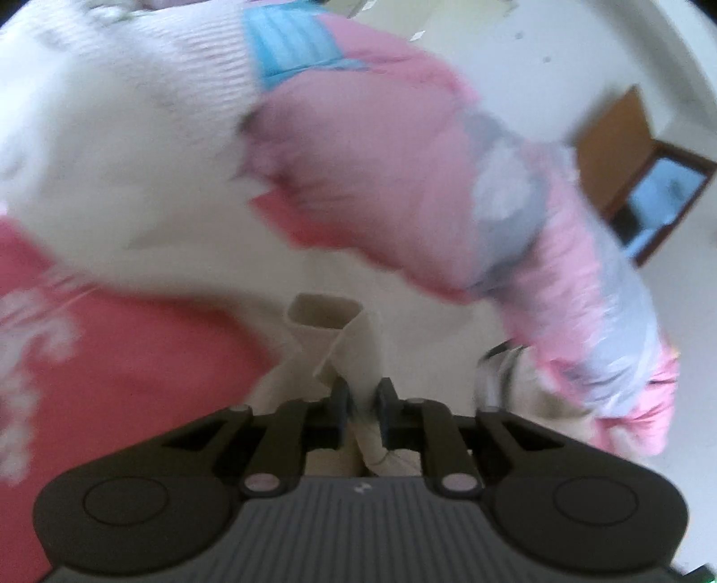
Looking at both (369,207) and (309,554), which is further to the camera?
(369,207)

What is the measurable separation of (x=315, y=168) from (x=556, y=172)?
1.269 ft

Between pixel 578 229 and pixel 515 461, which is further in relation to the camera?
pixel 578 229

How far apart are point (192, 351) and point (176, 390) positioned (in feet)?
0.113

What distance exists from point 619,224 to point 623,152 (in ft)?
1.990

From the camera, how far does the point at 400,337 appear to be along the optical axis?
35.6 cm

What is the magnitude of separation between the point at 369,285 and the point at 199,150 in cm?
22.2

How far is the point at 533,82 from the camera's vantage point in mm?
1698

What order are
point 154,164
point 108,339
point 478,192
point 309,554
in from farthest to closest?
point 478,192, point 154,164, point 108,339, point 309,554

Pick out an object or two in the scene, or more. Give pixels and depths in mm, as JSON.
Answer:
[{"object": "rolled pink quilt", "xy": [403, 180], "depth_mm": 388}, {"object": "cream jacket", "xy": [323, 278], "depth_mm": 344}]

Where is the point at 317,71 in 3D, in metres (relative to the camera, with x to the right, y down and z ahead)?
(-0.051, -0.276, 0.321)

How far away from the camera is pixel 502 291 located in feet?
1.840

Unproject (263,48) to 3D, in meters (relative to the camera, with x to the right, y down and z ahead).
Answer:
(-0.119, -0.318, 0.309)

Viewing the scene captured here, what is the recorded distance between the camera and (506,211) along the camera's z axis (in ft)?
1.446

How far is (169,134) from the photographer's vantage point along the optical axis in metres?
0.228

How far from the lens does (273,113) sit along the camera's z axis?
1.177ft

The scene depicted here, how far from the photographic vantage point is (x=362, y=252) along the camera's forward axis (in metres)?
0.445

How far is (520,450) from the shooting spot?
69 mm
